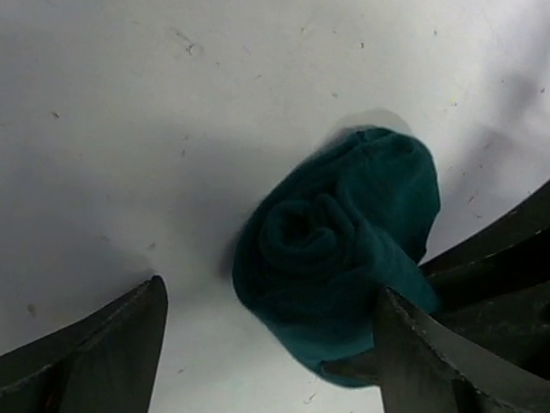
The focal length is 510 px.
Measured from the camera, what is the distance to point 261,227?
0.532 feet

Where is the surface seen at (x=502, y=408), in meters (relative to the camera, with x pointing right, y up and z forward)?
(0.028, -0.025, 0.060)

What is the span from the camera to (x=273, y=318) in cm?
16.0

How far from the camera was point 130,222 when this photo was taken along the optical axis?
13.7cm

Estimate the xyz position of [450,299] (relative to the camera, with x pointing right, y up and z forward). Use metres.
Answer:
(0.066, -0.035, 0.188)

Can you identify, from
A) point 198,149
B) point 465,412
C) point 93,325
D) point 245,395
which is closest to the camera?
point 465,412

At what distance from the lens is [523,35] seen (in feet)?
0.697

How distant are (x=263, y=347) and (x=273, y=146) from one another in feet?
0.276

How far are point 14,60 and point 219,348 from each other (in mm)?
116

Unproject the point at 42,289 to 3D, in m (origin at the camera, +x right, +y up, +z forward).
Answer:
(-0.059, -0.021, 0.130)

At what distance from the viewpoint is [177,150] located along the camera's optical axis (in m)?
0.136

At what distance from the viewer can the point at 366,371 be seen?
18.2 centimetres

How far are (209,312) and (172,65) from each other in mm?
82

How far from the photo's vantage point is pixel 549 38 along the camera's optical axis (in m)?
0.227

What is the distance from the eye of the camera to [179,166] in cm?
13.9

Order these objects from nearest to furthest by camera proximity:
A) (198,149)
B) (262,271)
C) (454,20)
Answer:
(198,149) → (262,271) → (454,20)

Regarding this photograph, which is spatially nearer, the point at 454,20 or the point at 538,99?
the point at 454,20

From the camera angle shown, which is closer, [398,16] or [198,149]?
[198,149]

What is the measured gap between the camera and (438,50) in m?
0.183

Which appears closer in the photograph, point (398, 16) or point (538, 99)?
point (398, 16)

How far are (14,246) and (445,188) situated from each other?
0.575 feet

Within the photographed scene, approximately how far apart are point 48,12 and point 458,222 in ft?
0.673

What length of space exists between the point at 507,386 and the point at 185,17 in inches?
4.04
